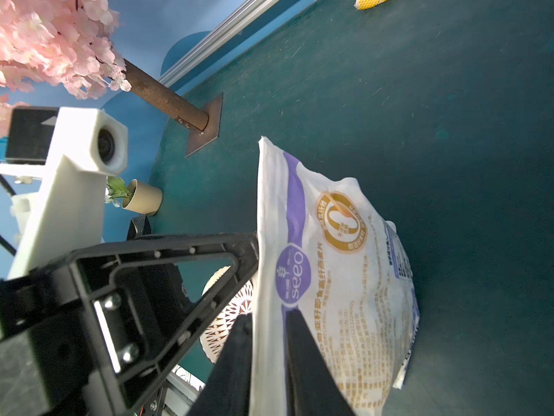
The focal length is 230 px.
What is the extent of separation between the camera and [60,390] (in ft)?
0.270

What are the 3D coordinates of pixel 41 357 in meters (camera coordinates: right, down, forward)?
(-0.085, 0.050, 0.079)

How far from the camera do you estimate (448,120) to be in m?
0.276

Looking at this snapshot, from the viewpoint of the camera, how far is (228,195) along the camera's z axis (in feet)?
1.555

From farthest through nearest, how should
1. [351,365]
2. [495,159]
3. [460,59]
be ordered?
1. [460,59]
2. [495,159]
3. [351,365]

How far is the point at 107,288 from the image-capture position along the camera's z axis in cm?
9.6

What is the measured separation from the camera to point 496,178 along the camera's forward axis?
0.238 meters

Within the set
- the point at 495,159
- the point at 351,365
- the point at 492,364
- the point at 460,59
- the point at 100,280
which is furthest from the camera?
the point at 460,59

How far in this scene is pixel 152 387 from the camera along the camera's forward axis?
100mm

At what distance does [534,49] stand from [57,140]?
0.414m

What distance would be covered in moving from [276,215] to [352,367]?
9.0 cm

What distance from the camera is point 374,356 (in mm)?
147

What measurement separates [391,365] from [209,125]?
0.598m

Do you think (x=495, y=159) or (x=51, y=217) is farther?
(x=495, y=159)

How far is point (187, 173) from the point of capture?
0.606 metres

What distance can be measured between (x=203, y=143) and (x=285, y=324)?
591mm

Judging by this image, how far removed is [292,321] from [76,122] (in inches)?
5.35

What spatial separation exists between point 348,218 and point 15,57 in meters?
0.502

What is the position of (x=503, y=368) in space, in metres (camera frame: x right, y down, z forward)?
(0.180, 0.119, 0.204)

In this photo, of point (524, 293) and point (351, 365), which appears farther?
point (524, 293)

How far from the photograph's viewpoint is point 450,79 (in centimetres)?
28.7

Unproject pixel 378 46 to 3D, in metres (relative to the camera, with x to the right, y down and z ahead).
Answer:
(0.154, -0.232, 0.362)
